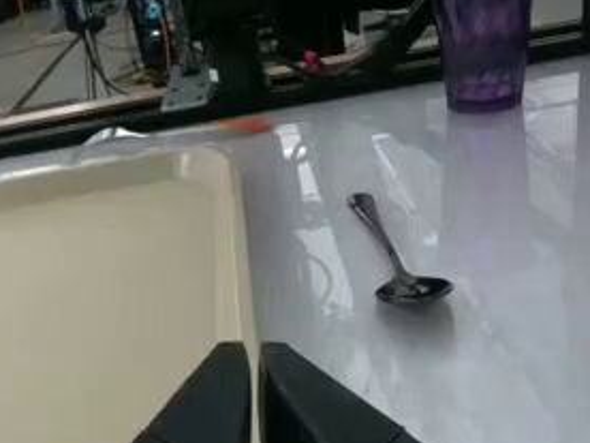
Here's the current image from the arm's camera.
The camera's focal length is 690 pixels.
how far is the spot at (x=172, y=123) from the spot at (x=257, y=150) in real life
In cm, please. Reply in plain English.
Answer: The real-world distance between the spot at (x=257, y=150) and the spot at (x=172, y=123) is approximately 16.1 cm.
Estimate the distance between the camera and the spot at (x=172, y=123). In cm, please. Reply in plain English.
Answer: The estimated depth of the spot at (x=172, y=123) from the camera is 75.6 cm.
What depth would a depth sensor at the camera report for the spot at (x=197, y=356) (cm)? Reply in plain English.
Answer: From the viewpoint of this photo, the spot at (x=197, y=356) is 36.6 cm away.
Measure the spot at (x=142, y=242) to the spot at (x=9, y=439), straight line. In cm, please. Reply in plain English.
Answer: The distance separating the spot at (x=142, y=242) and the spot at (x=9, y=439) is roughly 19.8 cm.
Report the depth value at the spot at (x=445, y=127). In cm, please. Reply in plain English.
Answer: The spot at (x=445, y=127) appears at a camera distance of 63.1 cm.
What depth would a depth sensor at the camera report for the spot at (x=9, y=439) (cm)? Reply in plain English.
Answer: In this image, the depth of the spot at (x=9, y=439) is roughly 32.4 cm.
